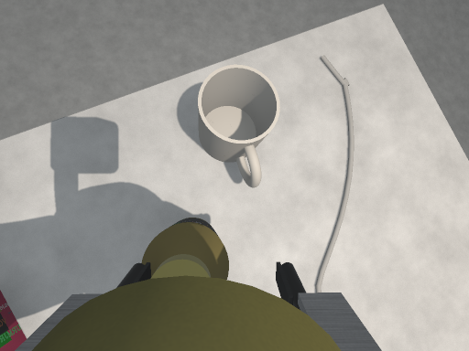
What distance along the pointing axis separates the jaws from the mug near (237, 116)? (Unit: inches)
6.9 in

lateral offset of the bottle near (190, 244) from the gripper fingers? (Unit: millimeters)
left by 15 mm

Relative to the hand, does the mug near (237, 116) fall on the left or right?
right

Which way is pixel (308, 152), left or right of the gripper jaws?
right

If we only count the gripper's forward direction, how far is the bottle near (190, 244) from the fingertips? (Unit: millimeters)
12 mm

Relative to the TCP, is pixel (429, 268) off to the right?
yes

